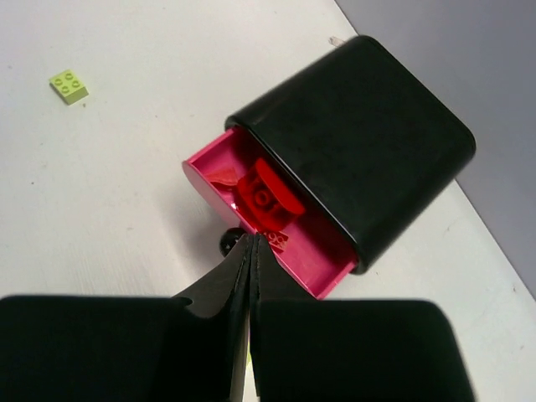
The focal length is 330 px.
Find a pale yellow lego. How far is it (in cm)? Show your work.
Location: (71, 90)
Opposite edges: (58, 74), (79, 99)
Span in the image = sqrt((79 - 58)**2 + (99 - 74)**2) = 33 px
Actual span ~ 4.3 cm
Distance = focal length * actual span / span in the image = 330 * 4.3 / 33 = 43.0 cm
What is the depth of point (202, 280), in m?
0.091
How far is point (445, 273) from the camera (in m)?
0.486
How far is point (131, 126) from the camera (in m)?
0.473
